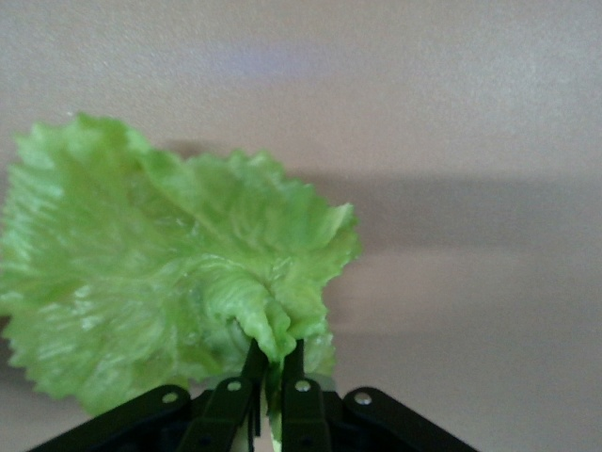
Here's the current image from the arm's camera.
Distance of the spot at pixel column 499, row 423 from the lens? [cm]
18 cm or so.
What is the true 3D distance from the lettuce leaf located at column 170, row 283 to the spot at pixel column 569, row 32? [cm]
Estimated: 18 cm.
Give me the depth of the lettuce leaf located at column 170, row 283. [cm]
Estimated at 14 cm.
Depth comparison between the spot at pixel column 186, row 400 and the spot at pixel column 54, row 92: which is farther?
The spot at pixel column 54, row 92 sits farther back.
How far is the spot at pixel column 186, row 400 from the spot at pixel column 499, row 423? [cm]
About 15 cm, straight-line.
